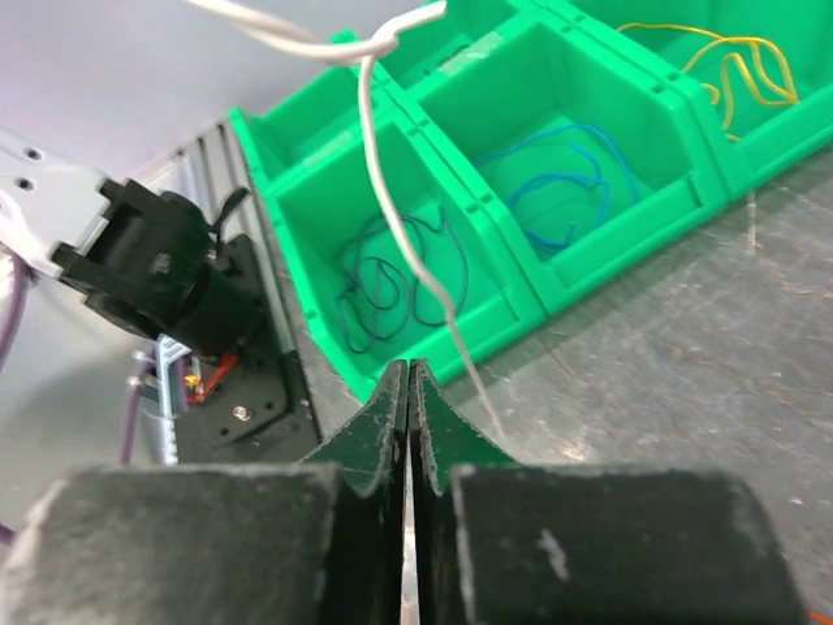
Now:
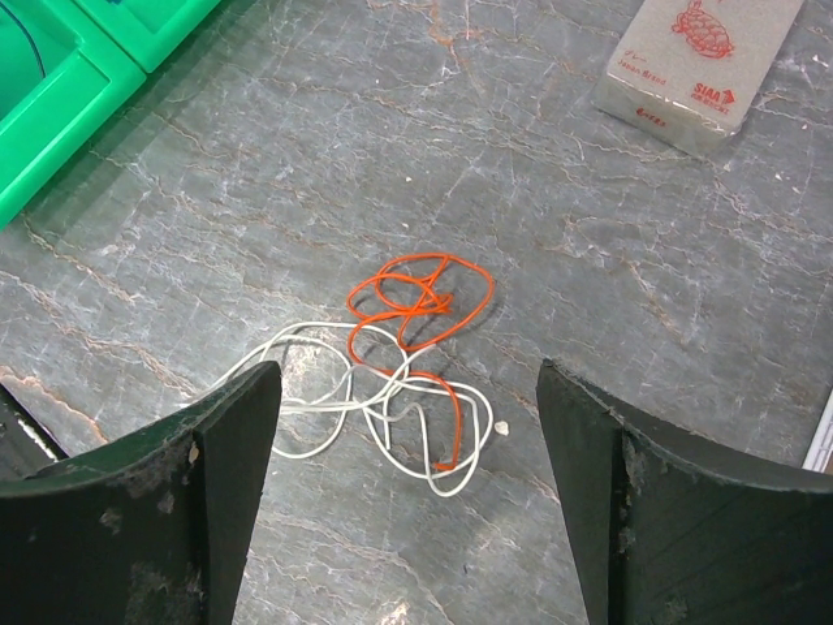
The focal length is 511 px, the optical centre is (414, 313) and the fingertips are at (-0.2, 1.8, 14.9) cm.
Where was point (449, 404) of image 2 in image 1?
out of view
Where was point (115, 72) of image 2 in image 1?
[525, 314]
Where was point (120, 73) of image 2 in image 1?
[527, 314]
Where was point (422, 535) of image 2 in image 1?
out of view
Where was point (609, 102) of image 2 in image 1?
out of view
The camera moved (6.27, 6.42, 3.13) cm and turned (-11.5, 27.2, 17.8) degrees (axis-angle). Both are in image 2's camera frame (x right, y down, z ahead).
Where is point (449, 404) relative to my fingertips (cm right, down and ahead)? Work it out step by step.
Same point in image 1: out of view, so can't triangulate
Depth by eye ≈ 24.3 cm
Right of the camera = (x − centre x) × depth / focal length = (449 − 414) × 24.3 / 511 = 1.7 cm
Down from the camera = (y − centre y) × depth / focal length = (404 − 313) × 24.3 / 511 = 4.3 cm
Offset = (right, down, depth) − fingertips = (1.7, 4.3, 24.3) − (-0.2, 1.8, 14.9) = (1.9, 2.5, 9.4) cm
If I closed now, would that point be between the fingertips? no
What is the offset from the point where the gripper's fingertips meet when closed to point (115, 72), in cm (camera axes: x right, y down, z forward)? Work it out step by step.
Same point in image 1: (525, 314)
Lens distortion: small
Corrected for the turn = (525, 314) rotated by (11.5, -27.2, -17.8) degrees = (258, 213)
Shift in x = 258 − 115 = 143 px
Pixels from centre = 258 − 414 = -156 px
Depth = (focal length × move right − pixels from centre × move ahead) / shift = (511 × 6.27 − (-156) × 3.13) / 143 = (3203.97 − (-488.28)) / 143 = 3692.25 / 143 = 25.8 cm
Right of the camera ≈ -15.3 cm
Down from the camera ≈ -12.4 cm
Offset = (right, down, depth) − fingertips = (-15.3, -12.4, 25.8) − (-0.2, 1.8, 14.9) = (-15.1, -14.2, 10.9) cm
If I closed now, would that point be between the fingertips? no
